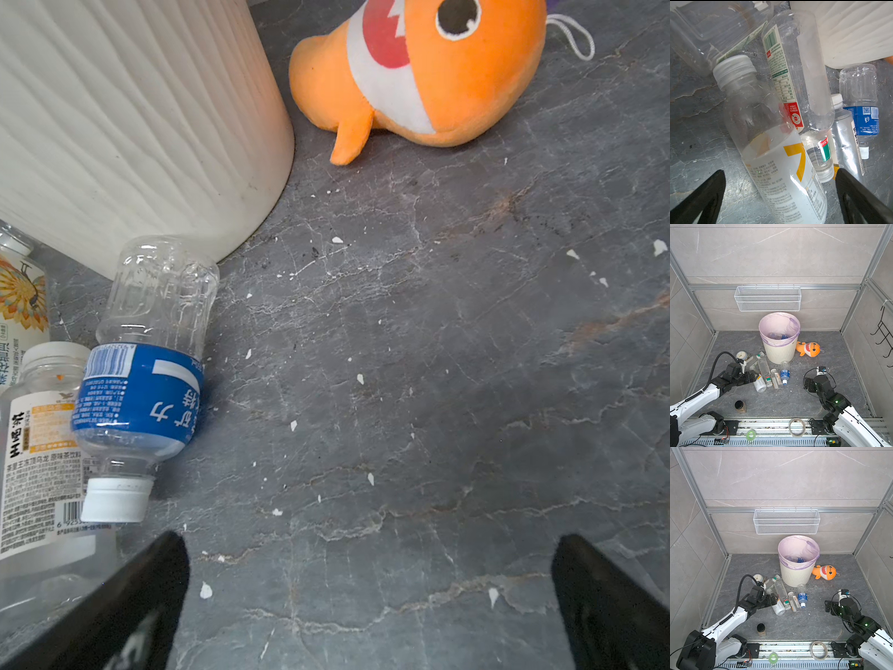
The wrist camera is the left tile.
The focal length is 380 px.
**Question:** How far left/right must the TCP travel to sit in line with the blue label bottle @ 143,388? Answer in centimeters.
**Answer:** left 12.3 cm

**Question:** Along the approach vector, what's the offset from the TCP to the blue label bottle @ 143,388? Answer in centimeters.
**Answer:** 11.2 cm

